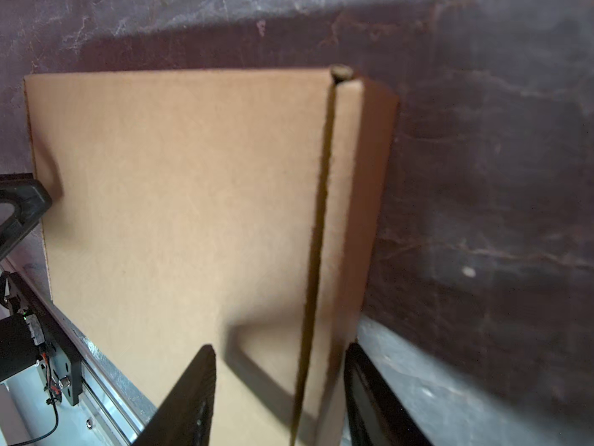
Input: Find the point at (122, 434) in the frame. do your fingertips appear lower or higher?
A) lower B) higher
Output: B
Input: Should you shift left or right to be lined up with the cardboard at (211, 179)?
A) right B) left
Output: B
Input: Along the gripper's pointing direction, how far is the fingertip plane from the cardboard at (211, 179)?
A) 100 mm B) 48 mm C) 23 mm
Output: C
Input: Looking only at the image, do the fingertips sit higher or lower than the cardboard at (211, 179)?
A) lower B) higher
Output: A
